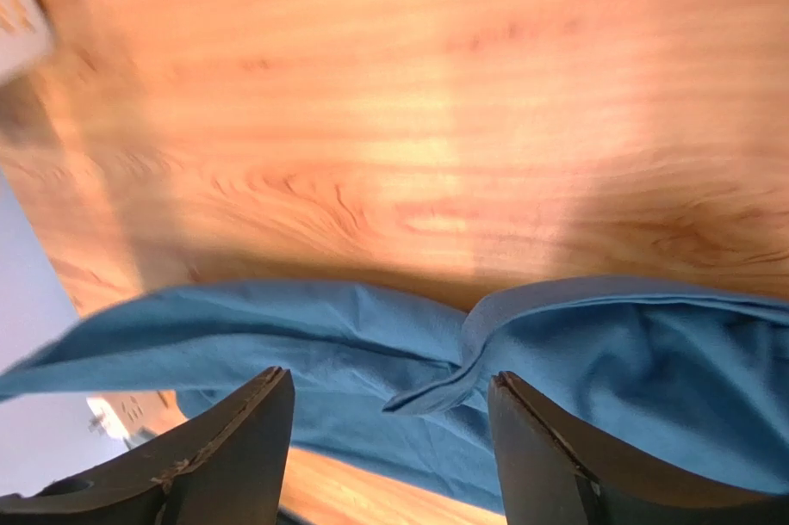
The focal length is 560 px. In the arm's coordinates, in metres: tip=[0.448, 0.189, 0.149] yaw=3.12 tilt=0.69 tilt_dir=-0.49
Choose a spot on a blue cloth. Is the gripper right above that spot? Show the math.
Blue cloth: at (769, 401)
Spot straight below the gripper: (569, 209)
Gap right in the picture ≈ 0.092 m
Gap up in the picture ≈ -0.043 m
Picture right, in the arm's axes = (cos(yaw), sin(yaw)) = (cos(3.12), sin(3.12)) = (-1.000, 0.022)
Picture up, in the arm's axes = (-sin(yaw), cos(yaw)) = (-0.022, -1.000)
Move = gap right × picture right + gap up × picture up = 0.092 × (-1.000, 0.022) + (-0.043) × (-0.022, -1.000) = (-0.091, 0.045) m
Target = tip + move = (0.448, 0.189) + (-0.091, 0.045) = (0.357, 0.234) m
Length of the move = √((-0.091)² + 0.045²) = 0.102 m
Lined up (within 0.02 m)? 0.102 ≥ 0.02, so no
